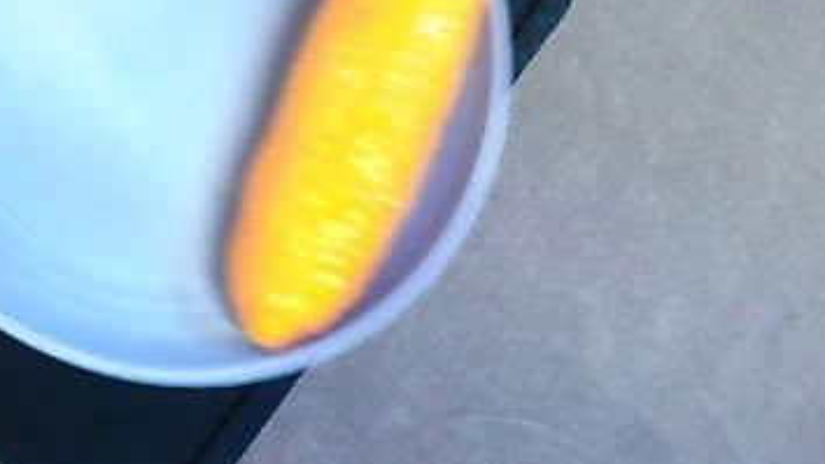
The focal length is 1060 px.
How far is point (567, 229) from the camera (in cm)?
38.3
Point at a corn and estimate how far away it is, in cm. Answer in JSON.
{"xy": [343, 157], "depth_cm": 31.8}
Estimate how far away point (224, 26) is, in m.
0.347
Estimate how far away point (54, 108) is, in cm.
33.7
